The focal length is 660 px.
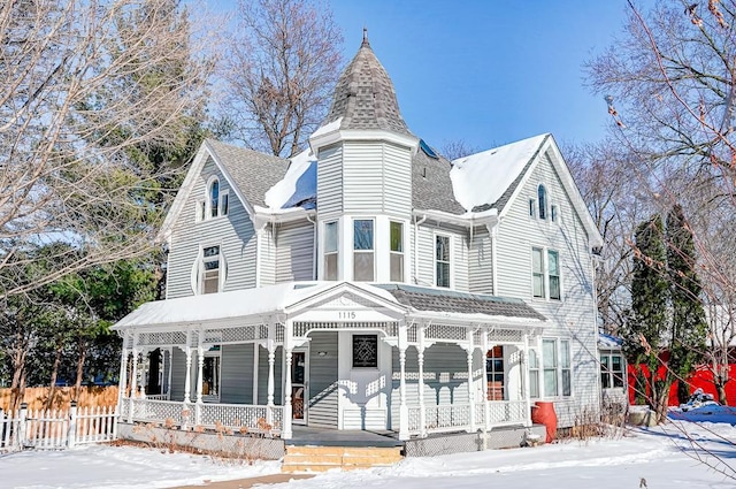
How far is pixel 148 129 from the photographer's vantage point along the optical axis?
36.3 ft

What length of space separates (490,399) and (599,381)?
5172 mm

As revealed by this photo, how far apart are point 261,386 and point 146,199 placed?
29.1 ft

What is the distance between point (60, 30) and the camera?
955 centimetres

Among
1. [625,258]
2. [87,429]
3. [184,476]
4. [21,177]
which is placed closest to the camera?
[21,177]

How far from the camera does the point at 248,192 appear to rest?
774 inches

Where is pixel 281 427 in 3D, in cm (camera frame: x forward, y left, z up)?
(1454, 193, -406)

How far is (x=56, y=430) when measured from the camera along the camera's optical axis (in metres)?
19.1

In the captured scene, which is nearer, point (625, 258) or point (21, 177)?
point (21, 177)

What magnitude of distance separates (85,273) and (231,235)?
228 inches

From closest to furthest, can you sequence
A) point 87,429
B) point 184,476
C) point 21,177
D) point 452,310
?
point 21,177 < point 184,476 < point 452,310 < point 87,429

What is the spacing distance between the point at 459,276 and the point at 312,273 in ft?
14.5

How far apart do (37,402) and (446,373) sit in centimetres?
1362

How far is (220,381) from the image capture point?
63.7ft

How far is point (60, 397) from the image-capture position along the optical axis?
21.9 m

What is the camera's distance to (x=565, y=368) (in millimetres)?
21000

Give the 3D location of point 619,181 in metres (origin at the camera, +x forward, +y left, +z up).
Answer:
(28.02, -10.75, 2.71)

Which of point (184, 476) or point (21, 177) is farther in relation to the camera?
point (184, 476)

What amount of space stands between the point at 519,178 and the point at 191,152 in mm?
12618

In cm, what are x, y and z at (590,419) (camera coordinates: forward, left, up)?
(1884, -640, -503)

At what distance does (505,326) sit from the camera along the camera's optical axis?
56.1ft

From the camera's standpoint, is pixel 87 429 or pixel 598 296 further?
pixel 598 296

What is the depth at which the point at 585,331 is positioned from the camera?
2173 centimetres
